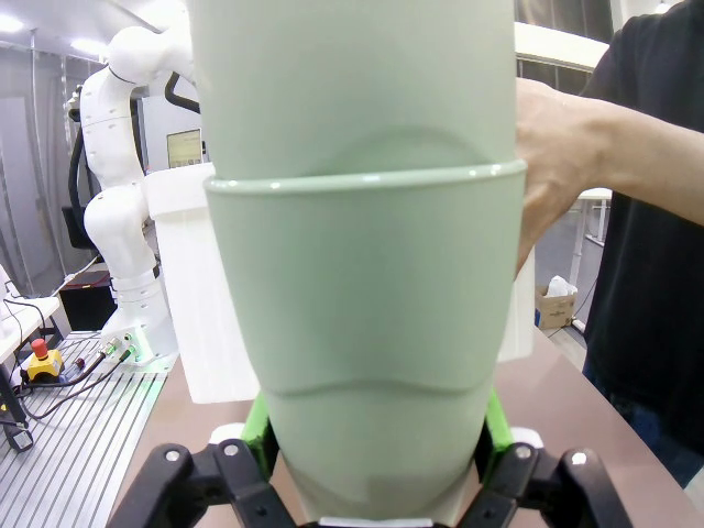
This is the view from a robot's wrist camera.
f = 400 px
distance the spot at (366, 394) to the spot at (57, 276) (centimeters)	479
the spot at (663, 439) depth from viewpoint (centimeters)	41
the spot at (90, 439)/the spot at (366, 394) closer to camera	spot at (366, 394)
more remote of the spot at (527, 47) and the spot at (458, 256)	spot at (527, 47)
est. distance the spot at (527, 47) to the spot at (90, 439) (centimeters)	665
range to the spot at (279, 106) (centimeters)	6
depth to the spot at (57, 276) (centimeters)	357
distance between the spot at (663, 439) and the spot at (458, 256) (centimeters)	60
